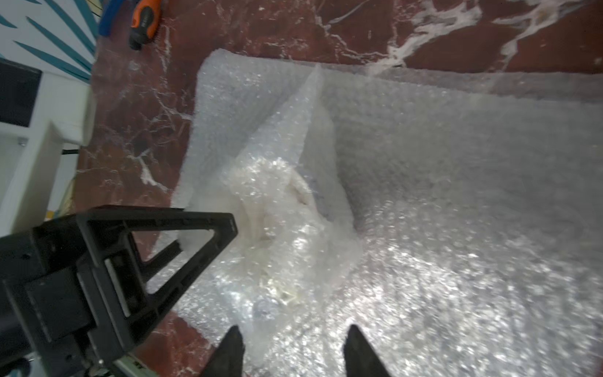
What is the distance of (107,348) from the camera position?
4.16 inches

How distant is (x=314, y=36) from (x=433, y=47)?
0.391 ft

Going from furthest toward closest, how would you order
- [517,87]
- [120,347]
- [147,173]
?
[147,173], [517,87], [120,347]

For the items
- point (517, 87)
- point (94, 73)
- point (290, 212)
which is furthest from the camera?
point (94, 73)

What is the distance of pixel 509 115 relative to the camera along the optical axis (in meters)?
0.194

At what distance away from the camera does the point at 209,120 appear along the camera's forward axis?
32.6 cm

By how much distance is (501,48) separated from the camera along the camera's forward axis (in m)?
0.200

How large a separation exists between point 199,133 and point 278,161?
218mm

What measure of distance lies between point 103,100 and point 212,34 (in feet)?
0.896

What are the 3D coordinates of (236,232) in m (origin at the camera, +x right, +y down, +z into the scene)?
(-0.044, 0.028, 0.163)

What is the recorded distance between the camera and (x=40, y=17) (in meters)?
0.448

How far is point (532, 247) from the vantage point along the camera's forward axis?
0.180 meters

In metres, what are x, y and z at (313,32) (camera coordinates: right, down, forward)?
(0.012, -0.157, 0.273)

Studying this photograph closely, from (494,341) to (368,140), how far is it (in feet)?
0.575

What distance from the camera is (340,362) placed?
228 mm

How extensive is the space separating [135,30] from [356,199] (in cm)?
40.1

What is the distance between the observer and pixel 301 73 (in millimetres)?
273

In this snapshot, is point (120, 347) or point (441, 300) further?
point (441, 300)

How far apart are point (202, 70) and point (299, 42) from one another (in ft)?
0.487

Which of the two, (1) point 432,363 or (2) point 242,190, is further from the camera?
(1) point 432,363

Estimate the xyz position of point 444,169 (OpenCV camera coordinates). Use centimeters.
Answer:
(11.7, -1.5, 20.8)

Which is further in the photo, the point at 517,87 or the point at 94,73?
the point at 94,73

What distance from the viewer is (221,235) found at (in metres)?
0.157
